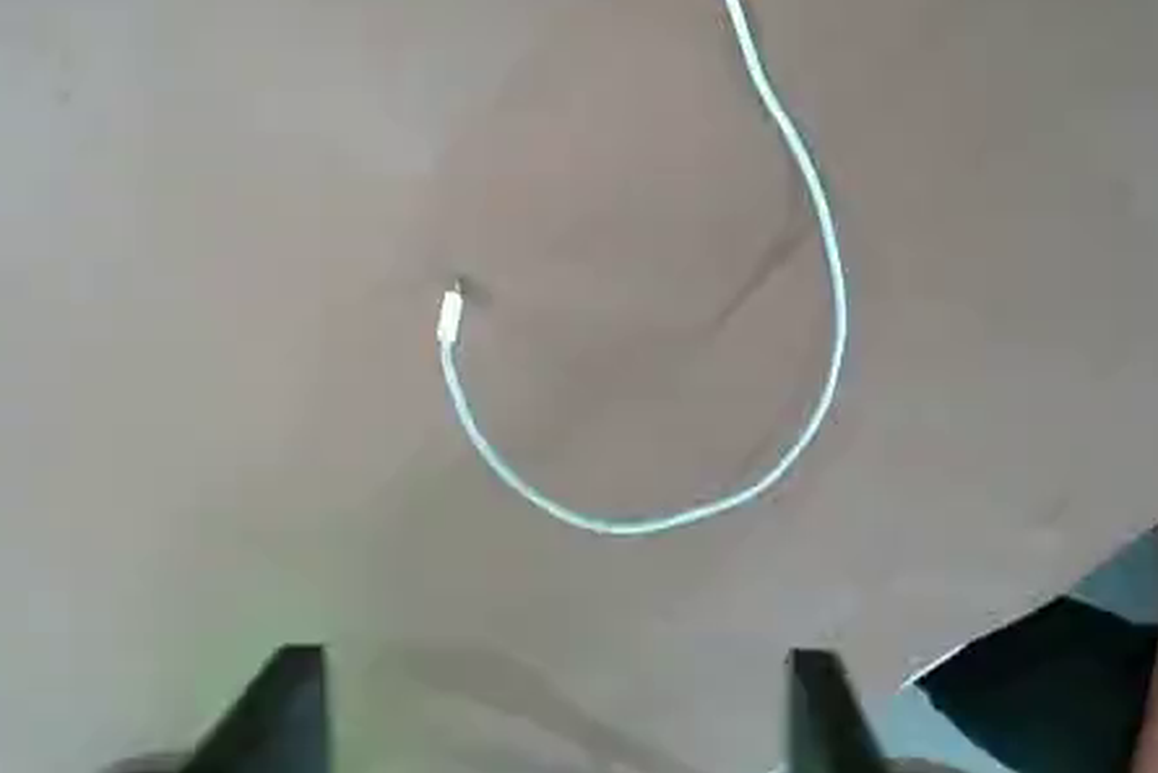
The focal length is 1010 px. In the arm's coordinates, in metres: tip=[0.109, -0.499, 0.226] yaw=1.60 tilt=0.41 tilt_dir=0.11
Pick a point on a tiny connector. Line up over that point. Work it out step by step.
Tiny connector: pixel (451, 303)
Spot straight below the gripper: (578, 163)
Gap right in the image ~ -0.050 m
Gap up in the image ~ -0.056 m
Image right, in the arm's axes = (cos(yaw), sin(yaw)) = (cos(1.60), sin(1.60)) = (-0.029, 1.000)
Image up, in the arm's axes = (-sin(yaw), cos(yaw)) = (-1.000, -0.029)
Move = gap right * image right + gap up * image up = -0.050 * (-0.029, 1.000) + (-0.056) * (-1.000, -0.029) = (0.057, -0.048) m
New position = tip + move = (0.109, -0.499) + (0.057, -0.048) = (0.166, -0.547) m
Length of the move = sqrt(0.057**2 + (-0.048)**2) = 0.075 m
Lined up already (within 0.02 m)? 0.075 >= 0.02, so no
